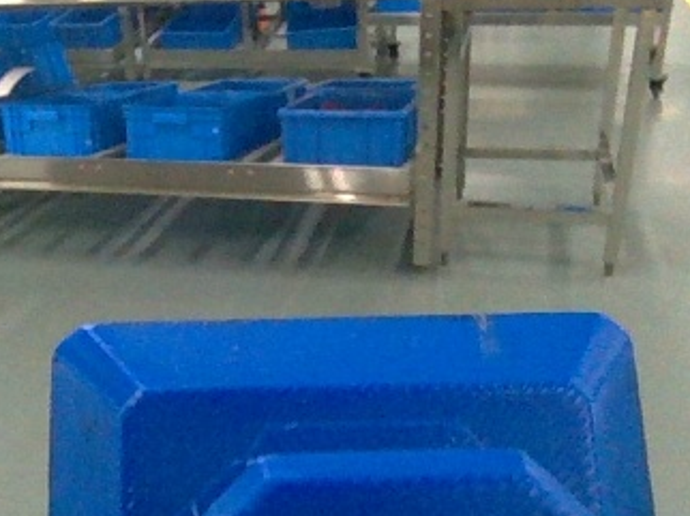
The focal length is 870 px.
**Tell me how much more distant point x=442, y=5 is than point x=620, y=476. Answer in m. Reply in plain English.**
The range offset of point x=442, y=5 beyond point x=620, y=476 is 2.161 metres.

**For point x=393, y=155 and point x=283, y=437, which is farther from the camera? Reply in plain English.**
Of point x=393, y=155 and point x=283, y=437, the more distant from the viewpoint is point x=393, y=155.

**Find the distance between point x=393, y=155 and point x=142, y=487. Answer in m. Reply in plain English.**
From point x=393, y=155 to point x=142, y=487 it is 2.259 metres.

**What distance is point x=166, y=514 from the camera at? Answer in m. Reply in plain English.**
The camera sees point x=166, y=514 at a depth of 0.060 metres.

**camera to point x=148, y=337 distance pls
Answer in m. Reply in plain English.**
Point x=148, y=337 appears at a camera distance of 0.069 metres.

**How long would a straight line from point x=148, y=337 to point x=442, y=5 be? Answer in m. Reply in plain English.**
Point x=148, y=337 and point x=442, y=5 sit about 2.264 metres from each other.

